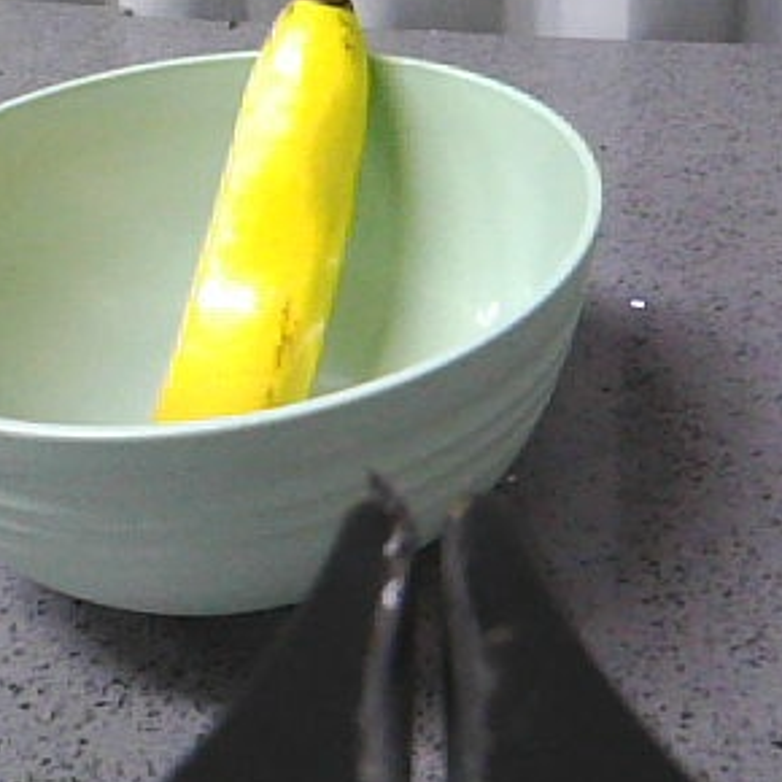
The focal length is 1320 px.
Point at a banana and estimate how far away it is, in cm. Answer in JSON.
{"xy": [271, 265], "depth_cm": 36.4}
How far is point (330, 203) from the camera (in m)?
0.377
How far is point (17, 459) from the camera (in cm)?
25.9
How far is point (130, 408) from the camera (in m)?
0.395
